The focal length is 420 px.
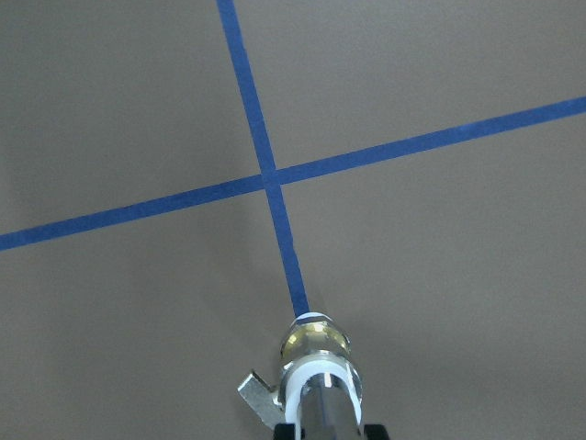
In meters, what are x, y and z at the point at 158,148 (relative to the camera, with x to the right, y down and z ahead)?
(-0.086, -0.046, 0.270)

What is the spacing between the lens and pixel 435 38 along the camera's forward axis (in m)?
0.260

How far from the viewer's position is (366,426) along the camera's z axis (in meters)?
0.163

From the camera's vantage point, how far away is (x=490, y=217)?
26.7 cm

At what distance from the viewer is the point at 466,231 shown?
0.269m

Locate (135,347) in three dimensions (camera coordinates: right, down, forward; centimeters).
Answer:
(-10.5, 8.5, 28.2)

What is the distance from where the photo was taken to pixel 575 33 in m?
0.257

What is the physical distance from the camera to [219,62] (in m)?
0.265

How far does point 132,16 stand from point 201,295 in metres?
0.182

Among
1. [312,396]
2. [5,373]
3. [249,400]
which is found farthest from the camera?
[5,373]

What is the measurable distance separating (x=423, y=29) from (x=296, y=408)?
227mm

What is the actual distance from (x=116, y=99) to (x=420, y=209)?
0.205 m

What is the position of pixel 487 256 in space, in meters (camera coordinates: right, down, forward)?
(0.124, 0.023, 0.269)

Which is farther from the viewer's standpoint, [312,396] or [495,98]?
[495,98]

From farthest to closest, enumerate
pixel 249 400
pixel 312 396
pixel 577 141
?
pixel 577 141 > pixel 249 400 > pixel 312 396

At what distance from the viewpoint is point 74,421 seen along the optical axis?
0.944ft

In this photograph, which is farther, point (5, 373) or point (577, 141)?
point (5, 373)

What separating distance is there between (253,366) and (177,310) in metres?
0.062

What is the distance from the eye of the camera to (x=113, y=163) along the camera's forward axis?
272 millimetres

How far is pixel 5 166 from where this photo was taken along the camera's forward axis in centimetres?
27.4

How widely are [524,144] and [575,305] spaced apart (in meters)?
0.108

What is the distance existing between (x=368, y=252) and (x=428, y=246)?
3.8 centimetres

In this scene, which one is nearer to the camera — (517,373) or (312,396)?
(312,396)
